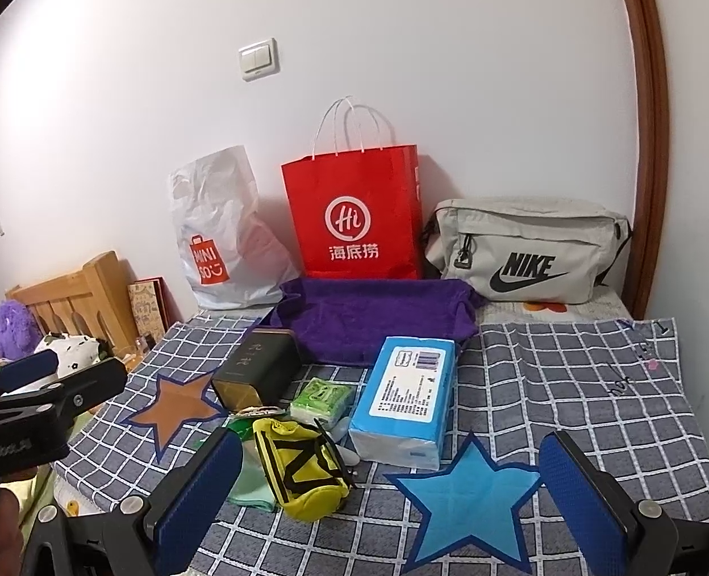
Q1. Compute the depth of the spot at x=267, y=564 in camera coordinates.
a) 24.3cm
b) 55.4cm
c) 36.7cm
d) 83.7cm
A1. a)

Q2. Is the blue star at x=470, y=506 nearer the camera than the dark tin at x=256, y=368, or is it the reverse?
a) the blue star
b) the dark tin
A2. a)

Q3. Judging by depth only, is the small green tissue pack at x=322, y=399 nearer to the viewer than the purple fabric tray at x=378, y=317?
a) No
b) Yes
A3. b)

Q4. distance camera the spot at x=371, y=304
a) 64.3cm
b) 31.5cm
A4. a)

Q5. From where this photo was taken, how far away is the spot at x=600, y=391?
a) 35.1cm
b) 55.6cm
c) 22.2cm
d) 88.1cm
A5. a)

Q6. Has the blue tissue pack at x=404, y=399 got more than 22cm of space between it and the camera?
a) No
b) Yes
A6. b)

